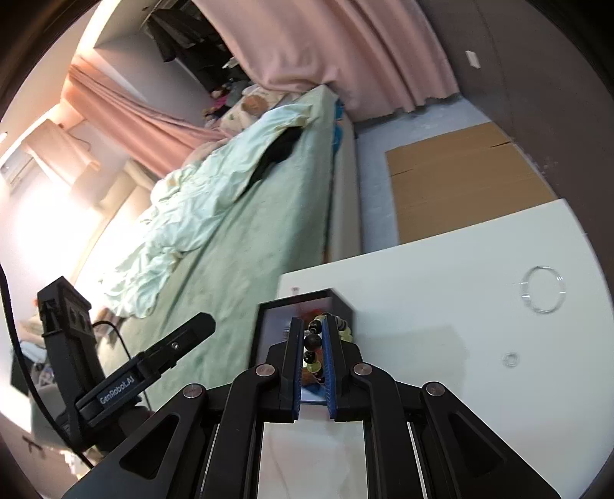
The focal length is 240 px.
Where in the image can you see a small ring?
(510, 360)

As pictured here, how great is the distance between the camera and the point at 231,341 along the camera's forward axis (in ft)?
1.219

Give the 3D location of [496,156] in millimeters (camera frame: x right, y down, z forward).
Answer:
(809, -469, 709)

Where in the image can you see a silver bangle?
(542, 293)

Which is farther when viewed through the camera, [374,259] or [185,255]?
[185,255]

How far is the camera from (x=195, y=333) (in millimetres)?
151

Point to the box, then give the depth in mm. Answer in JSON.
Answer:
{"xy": [338, 303], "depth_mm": 240}

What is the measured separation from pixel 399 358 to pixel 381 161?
117.0 cm

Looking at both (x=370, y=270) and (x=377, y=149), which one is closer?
(x=370, y=270)

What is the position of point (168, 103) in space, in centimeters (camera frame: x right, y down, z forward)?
(-126.2, -142.5, 145.2)

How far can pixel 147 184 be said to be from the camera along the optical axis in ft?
6.181

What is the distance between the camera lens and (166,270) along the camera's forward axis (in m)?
0.781

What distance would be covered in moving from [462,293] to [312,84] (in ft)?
4.887

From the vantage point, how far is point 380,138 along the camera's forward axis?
1.269 meters

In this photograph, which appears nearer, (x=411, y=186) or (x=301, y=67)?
(x=411, y=186)

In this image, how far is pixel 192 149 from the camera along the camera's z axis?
166.8 cm

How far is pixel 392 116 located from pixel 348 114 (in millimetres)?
330

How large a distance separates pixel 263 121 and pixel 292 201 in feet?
1.371

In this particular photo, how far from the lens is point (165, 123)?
1.389 metres

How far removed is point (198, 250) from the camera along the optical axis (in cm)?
66.5
